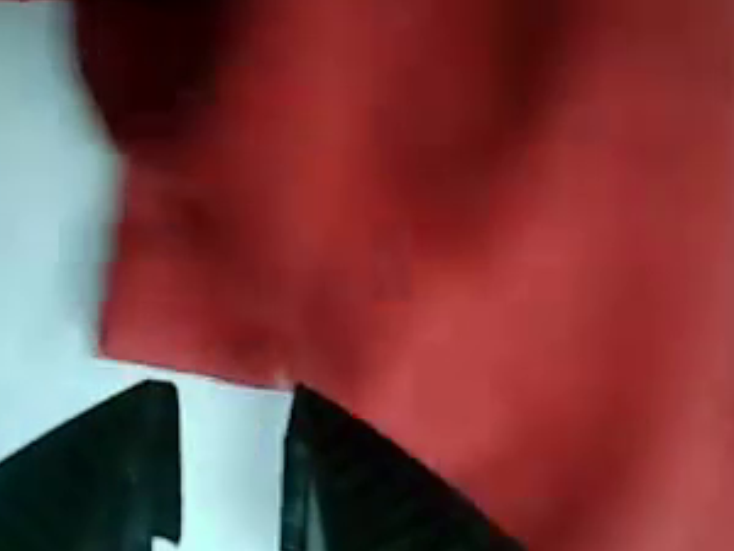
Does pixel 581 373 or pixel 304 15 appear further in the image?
pixel 581 373

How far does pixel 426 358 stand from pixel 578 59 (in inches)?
2.08

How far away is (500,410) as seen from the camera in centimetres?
19.3

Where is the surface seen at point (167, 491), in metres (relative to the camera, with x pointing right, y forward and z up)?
(-0.023, 0.127, -0.025)

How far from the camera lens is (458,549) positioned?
0.106 m

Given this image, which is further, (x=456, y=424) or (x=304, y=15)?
(x=456, y=424)

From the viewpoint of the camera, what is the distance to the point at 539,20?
16.5cm

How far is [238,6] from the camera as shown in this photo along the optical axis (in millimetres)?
157

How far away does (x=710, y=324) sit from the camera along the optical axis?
188 mm

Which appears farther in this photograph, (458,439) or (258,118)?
(458,439)

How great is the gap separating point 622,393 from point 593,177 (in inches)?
1.60

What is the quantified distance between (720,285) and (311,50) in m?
0.077

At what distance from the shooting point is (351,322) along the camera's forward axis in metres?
0.178

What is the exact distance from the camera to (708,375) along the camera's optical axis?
0.193 m

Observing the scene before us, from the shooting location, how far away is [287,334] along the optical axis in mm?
180

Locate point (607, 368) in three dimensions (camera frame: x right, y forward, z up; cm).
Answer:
(4.0, 19.0, -1.5)

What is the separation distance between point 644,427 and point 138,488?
0.345 ft

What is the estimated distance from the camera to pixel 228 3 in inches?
6.18

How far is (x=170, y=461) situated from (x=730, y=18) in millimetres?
103

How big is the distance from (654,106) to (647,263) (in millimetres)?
26

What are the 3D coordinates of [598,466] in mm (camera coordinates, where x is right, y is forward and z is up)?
(40, 199, -33)
